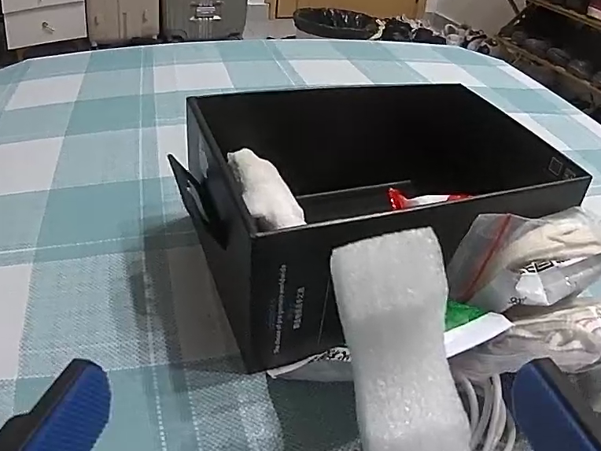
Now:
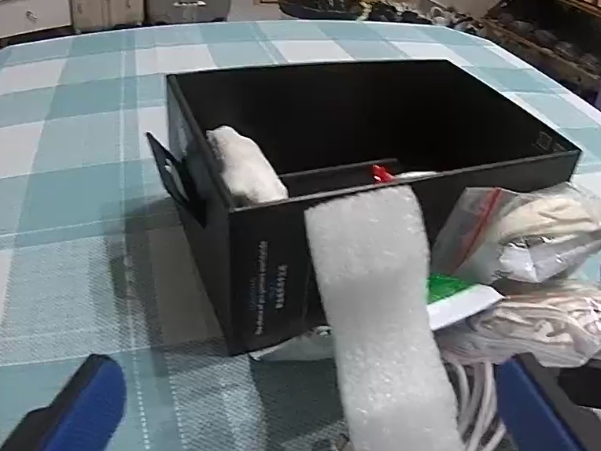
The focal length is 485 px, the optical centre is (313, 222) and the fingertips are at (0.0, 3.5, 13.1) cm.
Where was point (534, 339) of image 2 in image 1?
[545, 349]
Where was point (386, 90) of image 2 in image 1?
[401, 114]
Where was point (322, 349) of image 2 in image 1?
[339, 373]
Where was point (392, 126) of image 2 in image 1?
[406, 149]
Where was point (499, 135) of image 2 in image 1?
[511, 160]
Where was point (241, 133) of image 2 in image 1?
[261, 156]
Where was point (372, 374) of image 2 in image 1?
[393, 403]
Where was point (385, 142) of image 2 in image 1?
[400, 164]
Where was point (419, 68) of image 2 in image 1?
[434, 92]
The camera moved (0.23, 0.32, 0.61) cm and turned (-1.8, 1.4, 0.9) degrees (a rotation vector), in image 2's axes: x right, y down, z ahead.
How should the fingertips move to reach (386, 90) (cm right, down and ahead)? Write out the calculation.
In image 1: (401, 114)
Lens distortion: small
Corrected for the turn = (401, 114) rotated by (1.8, -1.4, -0.9) degrees = (388, 97)
Parallax in y = 97 - 90 = 7 px, too small to triangulate
Depth by eye ≈ 27.9 cm
Right of the camera ≈ 4.4 cm
Down from the camera ≈ -7.8 cm
From the fingertips = (right, down, depth) - fingertips = (4.4, -7.8, 27.9) - (0.0, 3.5, 13.1) = (4.4, -11.3, 14.8) cm
If I closed now, would that point be between the fingertips? no
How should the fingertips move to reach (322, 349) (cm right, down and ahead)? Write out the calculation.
In image 1: (339, 373)
Lens distortion: small
Corrected for the turn = (339, 373) rotated by (1.8, -1.4, -0.9) degrees = (329, 356)
Parallax in x = 329 - 322 = 7 px, too small to triangulate
Depth by eye ≈ 18.5 cm
Right of the camera ≈ 0.4 cm
Down from the camera ≈ 5.0 cm
From the fingertips = (right, down, depth) - fingertips = (0.4, 5.0, 18.5) - (0.0, 3.5, 13.1) = (0.4, 1.5, 5.4) cm
If I closed now, would that point be between the fingertips? no
